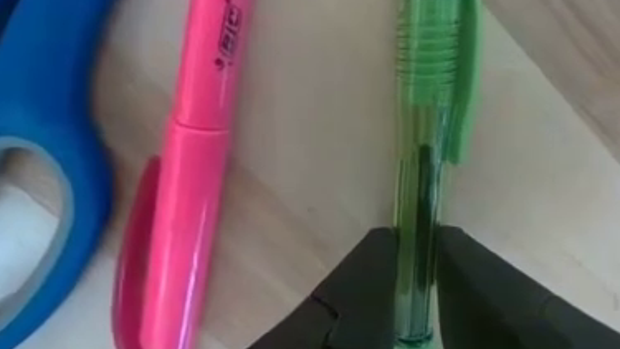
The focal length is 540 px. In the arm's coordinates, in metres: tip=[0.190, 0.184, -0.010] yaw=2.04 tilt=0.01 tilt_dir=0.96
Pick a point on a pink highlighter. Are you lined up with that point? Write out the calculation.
Pink highlighter: pixel (164, 263)
Where the gripper would land: (413, 239)
Offset right in the picture ≈ -0.048 m
Offset up in the picture ≈ 0.001 m
Picture right, in the arm's axes = (cos(yaw), sin(yaw)) = (cos(2.04), sin(2.04)) = (-0.452, 0.892)
Picture up, in the arm's axes = (-sin(yaw), cos(yaw)) = (-0.892, -0.452)
Move = offset right * picture right + offset up * picture up = -0.048 * (-0.452, 0.892) + 0.001 * (-0.892, -0.452) = (0.021, -0.043) m
Target = tip + move = (0.190, 0.184) + (0.021, -0.043) = (0.211, 0.141) m
Distance to move = sqrt(0.021^2 + (-0.043)^2) = 0.048 m
Lined up (within 0.02 m)? 0.048 >= 0.02, so no
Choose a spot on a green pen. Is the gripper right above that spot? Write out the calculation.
Green pen: pixel (438, 7)
Where the gripper would land: (413, 239)
Offset right in the picture ≈ 0.003 m
Offset up in the picture ≈ 0.048 m
Picture right, in the arm's axes = (cos(yaw), sin(yaw)) = (cos(2.04), sin(2.04)) = (-0.452, 0.892)
Picture up, in the arm's axes = (-sin(yaw), cos(yaw)) = (-0.892, -0.452)
Move = offset right * picture right + offset up * picture up = 0.003 * (-0.452, 0.892) + 0.048 * (-0.892, -0.452) = (-0.044, -0.019) m
Target = tip + move = (0.190, 0.184) + (-0.044, -0.019) = (0.146, 0.165) m
Distance to move = sqrt((-0.044)^2 + (-0.019)^2) = 0.048 m
Lined up (within 0.02 m)? 0.048 >= 0.02, so no
